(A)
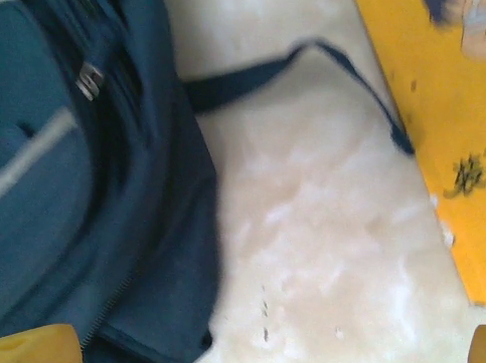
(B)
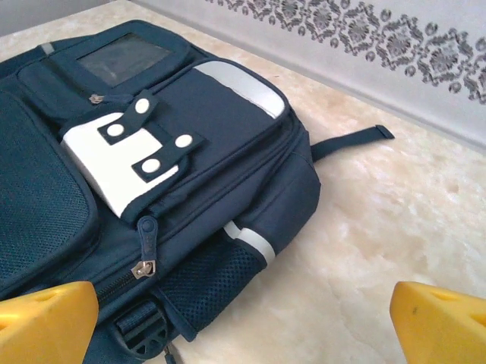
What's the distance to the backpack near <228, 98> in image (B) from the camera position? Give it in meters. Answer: 0.287
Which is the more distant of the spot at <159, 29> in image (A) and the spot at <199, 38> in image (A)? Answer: spot at <199, 38> in image (A)
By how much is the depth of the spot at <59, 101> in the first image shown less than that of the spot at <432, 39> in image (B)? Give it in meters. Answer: 0.165
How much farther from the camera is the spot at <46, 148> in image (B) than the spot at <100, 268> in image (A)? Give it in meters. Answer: 0.059
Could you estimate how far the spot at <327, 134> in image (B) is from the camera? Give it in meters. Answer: 0.382
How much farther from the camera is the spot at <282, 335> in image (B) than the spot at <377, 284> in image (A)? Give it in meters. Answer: 0.040
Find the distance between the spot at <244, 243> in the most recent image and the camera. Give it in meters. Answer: 0.223
